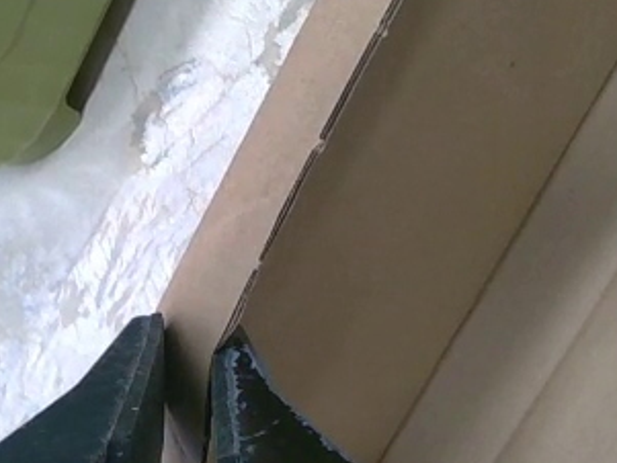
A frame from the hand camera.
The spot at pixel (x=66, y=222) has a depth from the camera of 339mm.
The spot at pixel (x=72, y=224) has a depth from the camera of 337mm.
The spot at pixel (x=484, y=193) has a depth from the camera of 222mm.
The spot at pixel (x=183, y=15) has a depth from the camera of 312mm.
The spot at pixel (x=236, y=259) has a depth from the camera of 138mm.
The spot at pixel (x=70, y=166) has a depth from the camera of 339mm.
